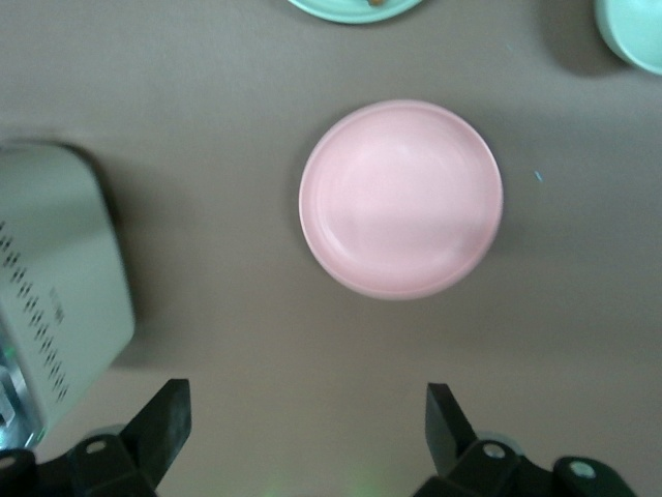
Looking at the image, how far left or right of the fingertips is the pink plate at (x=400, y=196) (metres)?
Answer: That's 0.078 metres right.
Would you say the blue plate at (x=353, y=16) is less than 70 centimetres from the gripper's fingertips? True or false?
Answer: true
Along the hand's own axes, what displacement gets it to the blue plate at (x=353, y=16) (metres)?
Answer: The gripper should go 0.026 metres right, 0.248 metres up and 0.198 metres forward.
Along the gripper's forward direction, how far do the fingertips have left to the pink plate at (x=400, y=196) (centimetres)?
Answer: Approx. 25.8 centimetres.
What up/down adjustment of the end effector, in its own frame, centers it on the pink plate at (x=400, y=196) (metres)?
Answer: It's 0.098 metres up in the gripper's frame.
